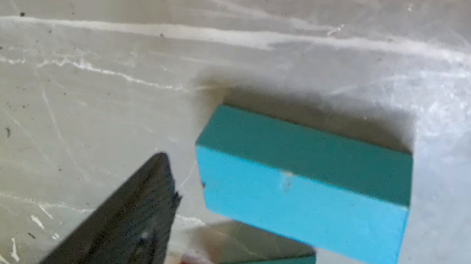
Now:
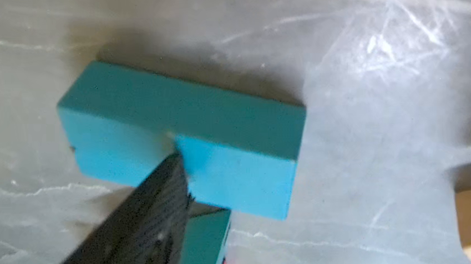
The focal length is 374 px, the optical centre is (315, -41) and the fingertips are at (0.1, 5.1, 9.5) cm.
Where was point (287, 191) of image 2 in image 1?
[398, 239]
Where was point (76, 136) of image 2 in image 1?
[206, 172]
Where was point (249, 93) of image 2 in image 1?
[359, 140]
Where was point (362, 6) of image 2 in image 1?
[465, 71]
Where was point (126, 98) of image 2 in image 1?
[244, 139]
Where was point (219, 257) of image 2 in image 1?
out of view
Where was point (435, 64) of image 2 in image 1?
out of view
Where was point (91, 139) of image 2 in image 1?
[219, 176]
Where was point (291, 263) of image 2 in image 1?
out of view
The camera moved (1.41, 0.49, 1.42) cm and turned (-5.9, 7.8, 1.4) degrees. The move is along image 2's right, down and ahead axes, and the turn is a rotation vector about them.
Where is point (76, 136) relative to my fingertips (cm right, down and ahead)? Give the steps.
In image 1: (206, 172)
Lens distortion: small
Without the rotation = (206, 172) rotated by (5.9, -7.8, -1.4) degrees = (160, 136)
Shift in x = 160 − 76 = 84 px
Pixels from centre = 160 − 315 = -155 px
Depth = (focal length × move right − pixels from centre × move ahead) ÷ shift = (374 × 1.41 − (-155) × 1.42) ÷ 84 = (527.34 − (-220.1)) ÷ 84 = 747.44 ÷ 84 = 8.9 cm
Right of the camera ≈ -5.7 cm
Down from the camera ≈ 3.9 cm
Offset = (right, down, depth) − fingertips = (-5.7, 3.9, 8.9) − (0.1, 5.1, 9.5) = (-5.8, -1.2, -0.6) cm
If I closed now, would that point be between the fingertips? no
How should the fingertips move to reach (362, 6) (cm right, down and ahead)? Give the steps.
In image 1: (465, 71)
Lens distortion: small
Without the rotation = (465, 71) rotated by (5.9, -7.8, -1.4) degrees = (408, 23)
Shift in x = 408 − 362 = 46 px
Pixels from centre = 408 − 315 = 93 px
Depth = (focal length × move right − pixels from centre × move ahead) ÷ shift = (374 × 1.41 − 93 × 1.42) ÷ 46 = (527.34 − 132.06) ÷ 46 = 395.28 ÷ 46 = 8.6 cm
Right of the camera = (x − centre x) × depth ÷ focal length = (362 − 315) × 8.6 ÷ 374 = 1.1 cm
Down from the camera = (y − centre y) × depth ÷ focal length = (6 − (-41)) × 8.6 ÷ 374 = 1.1 cm
Offset = (right, down, depth) − fingertips = (1.1, 1.1, 8.6) − (0.1, 5.1, 9.5) = (1.0, -4.0, -0.9) cm
If I closed now, would that point be between the fingertips? no
